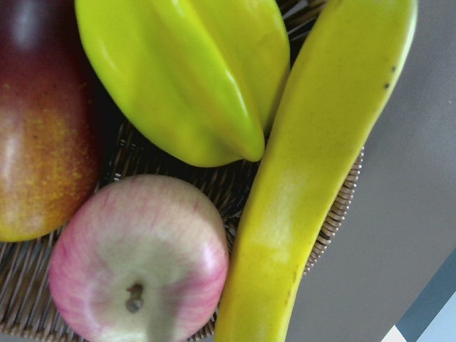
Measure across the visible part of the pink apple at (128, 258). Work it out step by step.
Physical span ≈ 7.4 cm
Endpoints: (51, 258), (227, 258)
Span in the image = 227 - 51 = 176 px
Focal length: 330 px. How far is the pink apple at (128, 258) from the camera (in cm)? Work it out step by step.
Depth = focal length · physical span / span in the image = 330 · 7.4 / 176 = 13.9 cm
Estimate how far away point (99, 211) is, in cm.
13.3
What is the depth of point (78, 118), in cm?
12.5
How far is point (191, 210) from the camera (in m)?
0.141
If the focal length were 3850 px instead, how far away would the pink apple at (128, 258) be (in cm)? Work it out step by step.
Depth = focal length · physical span / span in the image = 3850 · 7.4 / 176 = 161.9 cm
